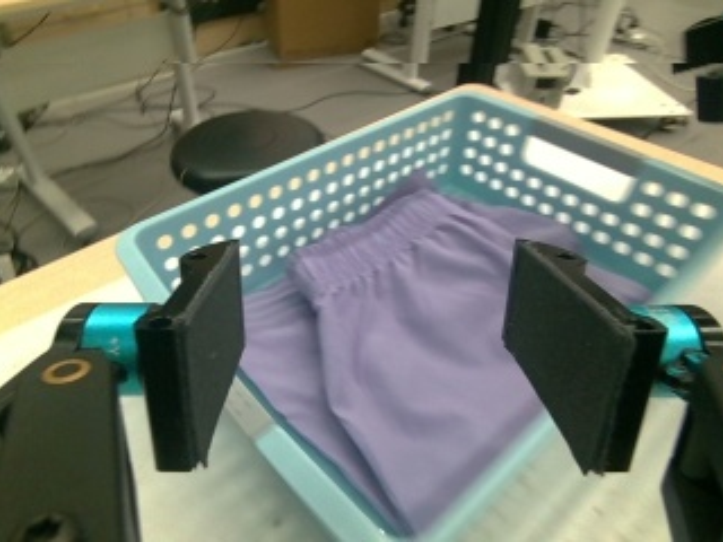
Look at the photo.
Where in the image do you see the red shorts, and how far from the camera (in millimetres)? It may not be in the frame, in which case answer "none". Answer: none
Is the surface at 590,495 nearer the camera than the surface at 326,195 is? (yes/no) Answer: Yes.
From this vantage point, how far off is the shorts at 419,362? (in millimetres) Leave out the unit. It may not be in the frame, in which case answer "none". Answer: 286
